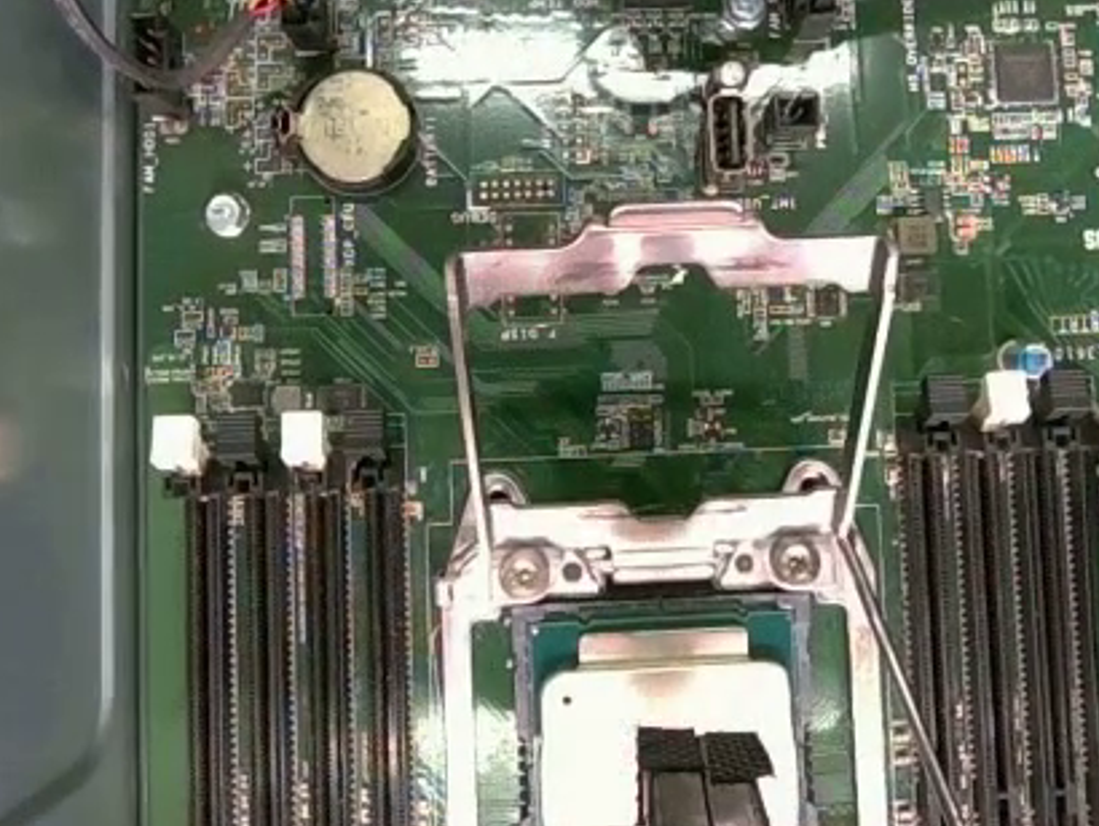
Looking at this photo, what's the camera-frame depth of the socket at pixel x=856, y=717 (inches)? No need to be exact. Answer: roughly 7 inches
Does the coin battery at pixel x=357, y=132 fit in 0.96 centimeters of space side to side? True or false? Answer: false
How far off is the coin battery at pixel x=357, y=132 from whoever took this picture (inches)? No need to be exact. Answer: roughly 7 inches
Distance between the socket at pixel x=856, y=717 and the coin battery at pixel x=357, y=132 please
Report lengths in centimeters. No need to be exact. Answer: roughly 13 centimeters
